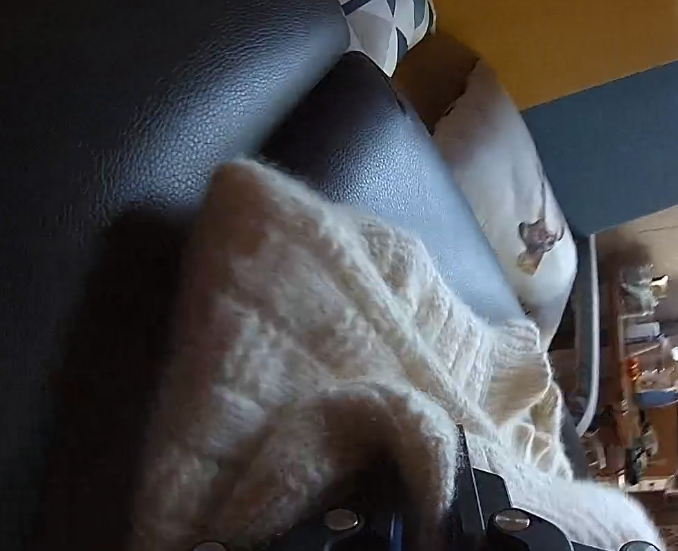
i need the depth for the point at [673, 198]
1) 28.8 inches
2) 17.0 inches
1) 28.8 inches
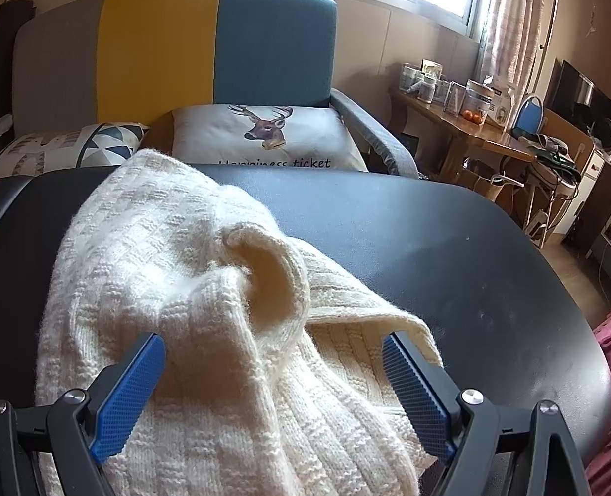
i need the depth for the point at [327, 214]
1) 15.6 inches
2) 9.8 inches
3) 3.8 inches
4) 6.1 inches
1) 15.6 inches
